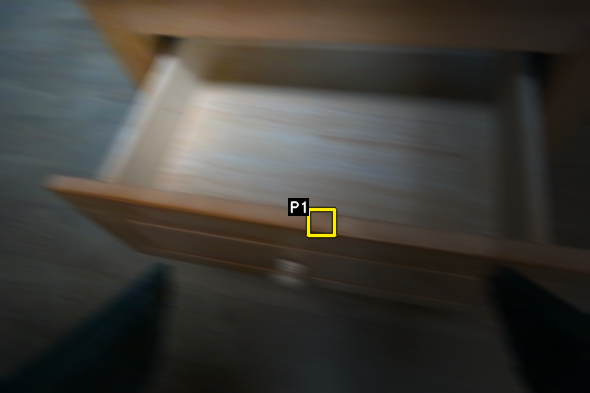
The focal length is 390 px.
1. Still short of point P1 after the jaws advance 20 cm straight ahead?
nope
